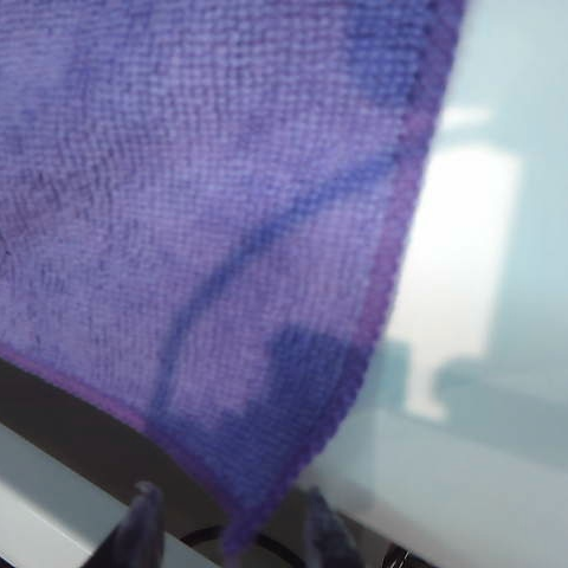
(1) Give the two-axis move, ignoring depth, that centers the gripper on the cloth at (160,194). Use centimetres.
Solution: left: 1.8 cm / up: 3.9 cm
(2) How far must the end effector move forward until its tips are level with the cloth at (160,194)? Use centimetres.
Solution: about 4.1 cm
